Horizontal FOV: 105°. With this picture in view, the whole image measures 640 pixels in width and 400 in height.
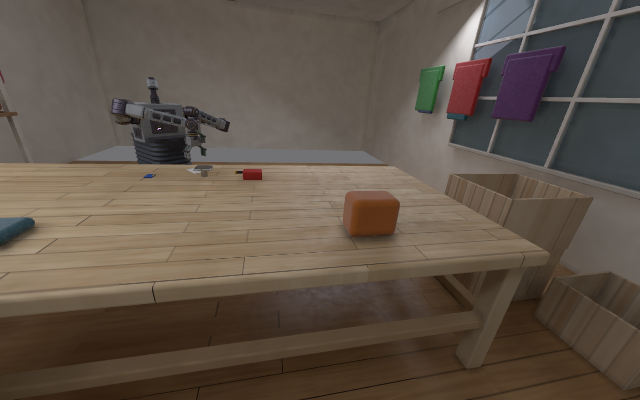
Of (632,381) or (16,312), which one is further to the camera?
(632,381)

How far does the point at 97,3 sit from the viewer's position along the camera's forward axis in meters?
4.887

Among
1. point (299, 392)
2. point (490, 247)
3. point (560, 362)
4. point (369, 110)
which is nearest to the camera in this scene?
point (490, 247)

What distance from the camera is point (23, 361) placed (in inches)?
50.18

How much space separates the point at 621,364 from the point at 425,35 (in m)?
4.823

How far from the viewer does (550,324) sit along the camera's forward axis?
65.43 inches

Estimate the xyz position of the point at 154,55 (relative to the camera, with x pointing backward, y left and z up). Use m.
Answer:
(-5.381, 3.601, 3.144)

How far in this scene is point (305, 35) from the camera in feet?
19.038

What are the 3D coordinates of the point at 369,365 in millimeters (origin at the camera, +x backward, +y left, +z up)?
(-1367, -274, -915)

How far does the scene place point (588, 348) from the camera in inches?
57.72

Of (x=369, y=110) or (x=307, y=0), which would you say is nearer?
(x=307, y=0)

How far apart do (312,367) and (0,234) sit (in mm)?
1419

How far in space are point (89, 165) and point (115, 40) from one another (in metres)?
5.230

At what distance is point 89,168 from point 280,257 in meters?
1.742

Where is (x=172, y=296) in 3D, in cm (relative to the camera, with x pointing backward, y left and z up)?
(-77.1, 46.0, -30.1)

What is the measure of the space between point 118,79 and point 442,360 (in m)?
7.404

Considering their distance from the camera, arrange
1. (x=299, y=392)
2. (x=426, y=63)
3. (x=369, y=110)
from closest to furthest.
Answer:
(x=299, y=392), (x=426, y=63), (x=369, y=110)

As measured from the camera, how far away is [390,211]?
1.049m

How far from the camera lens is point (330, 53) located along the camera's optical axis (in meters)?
6.053

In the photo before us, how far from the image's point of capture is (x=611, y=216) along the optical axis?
6.692ft

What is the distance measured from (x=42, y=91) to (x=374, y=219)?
18.950ft

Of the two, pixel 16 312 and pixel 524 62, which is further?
pixel 524 62

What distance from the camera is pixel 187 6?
5.178 metres
